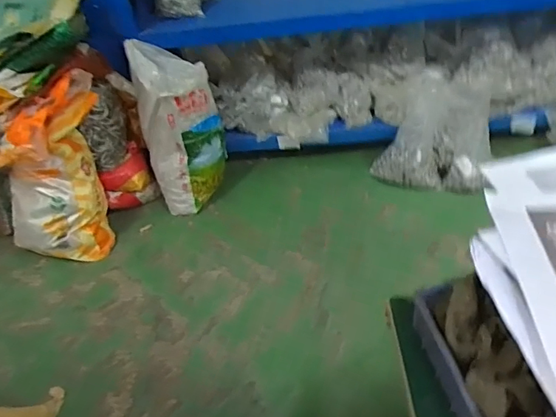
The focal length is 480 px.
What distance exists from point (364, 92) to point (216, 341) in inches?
42.07

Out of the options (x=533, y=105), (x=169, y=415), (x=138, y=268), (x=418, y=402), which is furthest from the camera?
(x=533, y=105)

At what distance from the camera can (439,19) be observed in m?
1.692

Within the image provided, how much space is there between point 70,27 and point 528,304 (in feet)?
4.567

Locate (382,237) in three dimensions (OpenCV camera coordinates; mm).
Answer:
(336, 93, 1519)

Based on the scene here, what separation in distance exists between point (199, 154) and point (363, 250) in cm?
65.3

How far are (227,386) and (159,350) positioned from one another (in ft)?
1.021

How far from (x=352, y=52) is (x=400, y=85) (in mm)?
219

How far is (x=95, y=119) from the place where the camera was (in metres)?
1.620

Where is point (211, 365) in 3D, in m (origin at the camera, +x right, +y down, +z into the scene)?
(-0.178, 0.420, 1.278)

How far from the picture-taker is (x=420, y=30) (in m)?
1.721

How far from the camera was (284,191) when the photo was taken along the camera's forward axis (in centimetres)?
174.4

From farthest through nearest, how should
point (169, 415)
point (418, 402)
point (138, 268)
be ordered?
point (138, 268), point (169, 415), point (418, 402)

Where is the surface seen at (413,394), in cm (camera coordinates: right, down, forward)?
(11.4, 15.6, 39.6)

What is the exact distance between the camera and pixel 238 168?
183.8cm

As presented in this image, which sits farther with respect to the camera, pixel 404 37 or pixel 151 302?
pixel 404 37

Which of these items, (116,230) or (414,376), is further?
(116,230)

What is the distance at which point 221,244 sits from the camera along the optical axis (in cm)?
160.6

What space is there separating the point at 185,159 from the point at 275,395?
86.3cm

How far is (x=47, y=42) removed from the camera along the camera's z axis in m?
1.260

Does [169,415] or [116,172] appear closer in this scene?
[169,415]

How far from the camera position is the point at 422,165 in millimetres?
1643

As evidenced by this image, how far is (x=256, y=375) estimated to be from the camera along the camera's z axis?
4.097 feet
